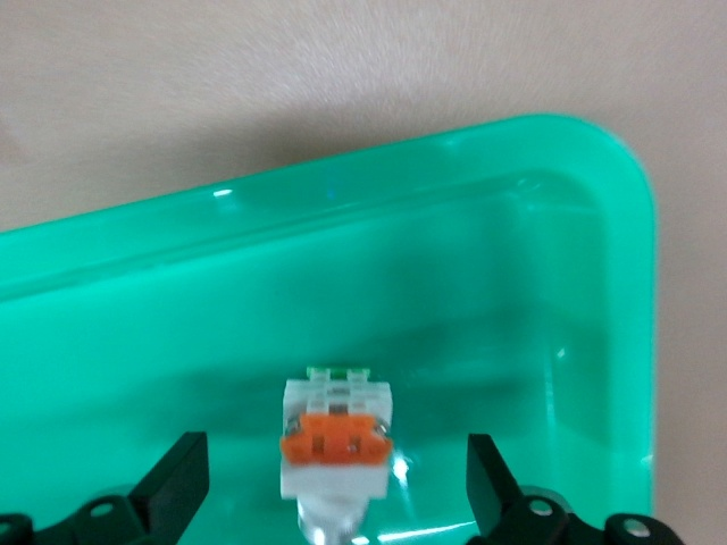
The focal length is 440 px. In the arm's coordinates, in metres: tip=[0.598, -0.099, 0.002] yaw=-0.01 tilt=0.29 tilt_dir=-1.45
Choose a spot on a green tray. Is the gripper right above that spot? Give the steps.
Green tray: at (470, 263)
Spot straight below the gripper: (339, 443)
Offset right in the picture ~ 0.050 m
Offset up in the picture ~ 0.063 m
Picture right, in the arm's axes = (cos(yaw), sin(yaw)) = (cos(-0.01), sin(-0.01)) = (1.000, -0.010)
Picture up, in the arm's axes = (-sin(yaw), cos(yaw)) = (0.010, 1.000)
Move = offset right * picture right + offset up * picture up = 0.050 * (1.000, -0.010) + 0.063 * (0.010, 1.000) = (0.051, 0.062) m
Goal = tip + move = (0.598, -0.099) + (0.051, 0.062) = (0.649, -0.037) m
Length of the move = sqrt(0.051**2 + 0.062**2) = 0.080 m
Lined up (within 0.02 m)? 0.080 >= 0.02, so no
